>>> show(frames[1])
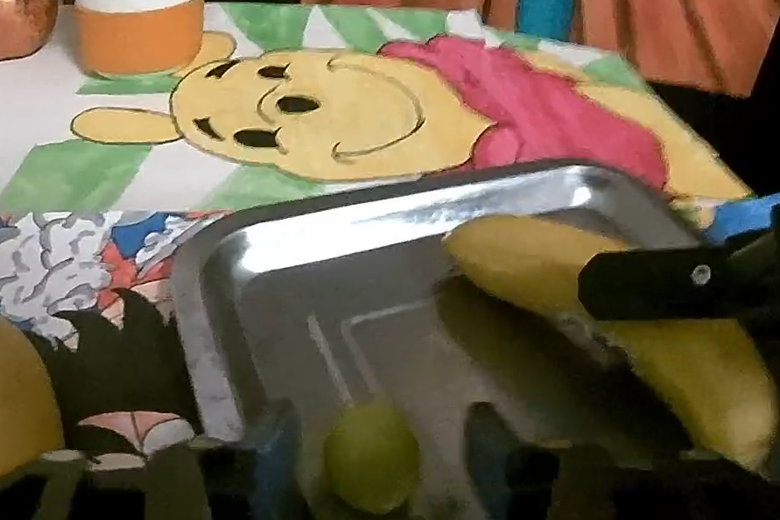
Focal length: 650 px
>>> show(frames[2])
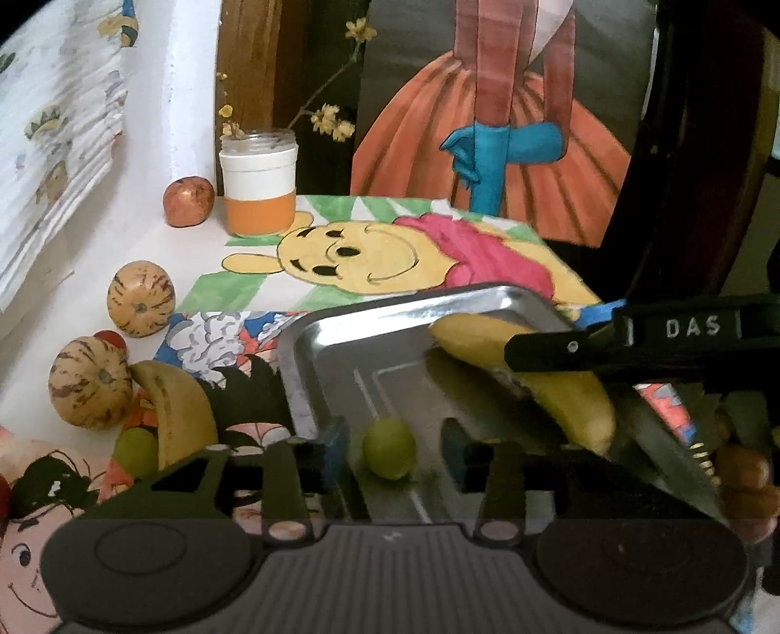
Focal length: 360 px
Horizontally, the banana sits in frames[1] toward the left.
